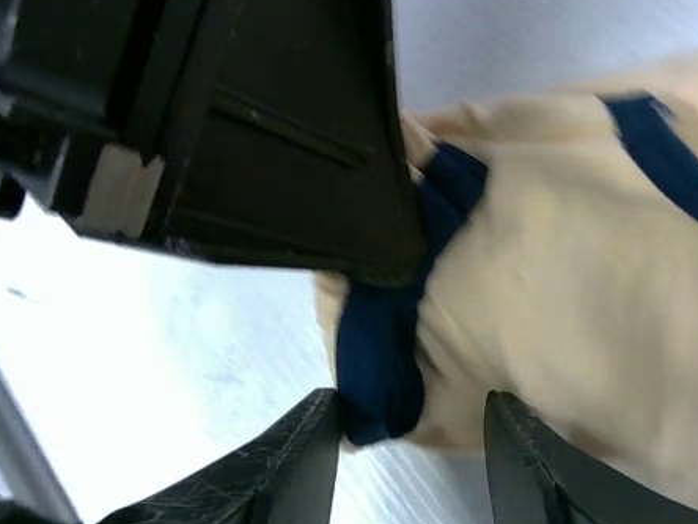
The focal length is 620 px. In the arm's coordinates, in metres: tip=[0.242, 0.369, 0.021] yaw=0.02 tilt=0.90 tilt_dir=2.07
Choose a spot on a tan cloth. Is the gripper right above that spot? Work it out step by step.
Tan cloth: at (582, 298)
Spot straight below the gripper: (413, 389)
Offset right in the picture ≈ 0.039 m
Offset up in the picture ≈ 0.023 m
Picture right, in the arm's axes = (cos(yaw), sin(yaw)) = (cos(0.02), sin(0.02)) = (1.000, 0.020)
Picture up, in the arm's axes = (-sin(yaw), cos(yaw)) = (-0.020, 1.000)
Move = offset right × picture right + offset up × picture up = 0.039 × (1.000, 0.020) + 0.023 × (-0.020, 1.000) = (0.039, 0.024) m
New position = tip + move = (0.242, 0.369) + (0.039, 0.024) = (0.281, 0.393) m
Distance to move = √(0.039² + 0.024²) = 0.046 m
Lined up (within 0.02 m)? 0.046 ≥ 0.02, so no
